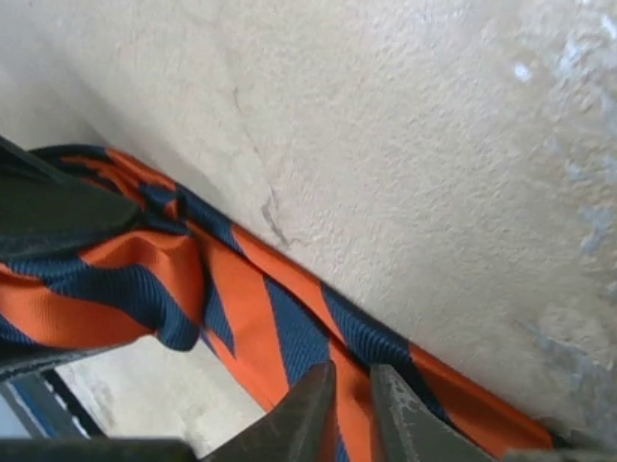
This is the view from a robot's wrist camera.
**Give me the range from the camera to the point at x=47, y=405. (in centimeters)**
44 cm.

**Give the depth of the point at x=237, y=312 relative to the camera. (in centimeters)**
19 cm.

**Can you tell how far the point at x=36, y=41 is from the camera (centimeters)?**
23 cm.

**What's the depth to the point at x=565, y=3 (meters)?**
0.09 m.

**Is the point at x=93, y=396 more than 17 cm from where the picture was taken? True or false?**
True.

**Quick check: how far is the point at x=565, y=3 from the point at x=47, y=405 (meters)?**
0.43 m.

